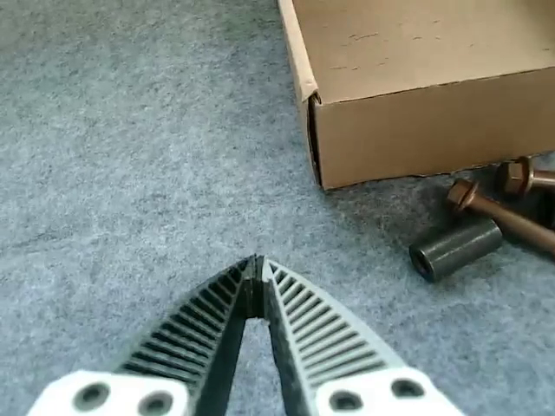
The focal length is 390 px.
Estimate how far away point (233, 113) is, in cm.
23.5
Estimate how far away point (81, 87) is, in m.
0.271
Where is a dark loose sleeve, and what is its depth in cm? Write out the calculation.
Pixel: (456, 248)
Opposite edges: (415, 266), (495, 223)
Size in pixels = √((495 - 415)² + (266 - 223)²) = 91 px
Physical size ≈ 3.6 cm
Distance from the camera = focal length · physical size / size in pixels = 390 · 3.6 / 91 = 15.4 cm
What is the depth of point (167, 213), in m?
0.206
